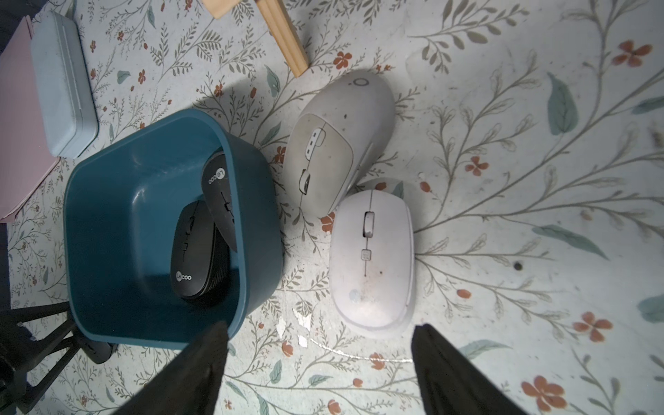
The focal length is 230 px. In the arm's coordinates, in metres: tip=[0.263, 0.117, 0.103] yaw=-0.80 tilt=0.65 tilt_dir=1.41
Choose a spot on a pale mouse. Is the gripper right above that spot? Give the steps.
Pale mouse: pixel (372, 258)
Where the gripper would land: (362, 290)
Gap right in the picture ≈ 0.006 m
Gap up in the picture ≈ 0.019 m
Picture right, in the arm's axes = (cos(yaw), sin(yaw)) = (cos(-0.80), sin(-0.80)) = (0.697, -0.717)
Picture up, in the arm's axes = (-sin(yaw), cos(yaw)) = (0.717, 0.697)
Move = gap right × picture right + gap up × picture up = 0.006 × (0.697, -0.717) + 0.019 × (0.717, 0.697) = (0.018, 0.009) m
Target = tip + move = (0.263, 0.117) + (0.018, 0.009) = (0.281, 0.126) m
Length of the move = √(0.018² + 0.009²) = 0.02012 m
Lined up (within 0.02 m)? 0.02012 ≥ 0.02, so no
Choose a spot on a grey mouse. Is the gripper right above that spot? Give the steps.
Grey mouse: pixel (338, 144)
Where the gripper would land: (362, 290)
Gap right in the picture ≈ -0.014 m
Gap up in the picture ≈ 0.089 m
Picture right, in the arm's axes = (cos(yaw), sin(yaw)) = (cos(-0.80), sin(-0.80)) = (0.697, -0.717)
Picture up, in the arm's axes = (-sin(yaw), cos(yaw)) = (0.717, 0.697)
Move = gap right × picture right + gap up × picture up = -0.014 × (0.697, -0.717) + 0.089 × (0.717, 0.697) = (0.054, 0.072) m
Target = tip + move = (0.263, 0.117) + (0.054, 0.072) = (0.317, 0.189) m
Length of the move = √(0.054² + 0.072²) = 0.090 m
Lined up (within 0.02 m)? 0.090 ≥ 0.02, so no
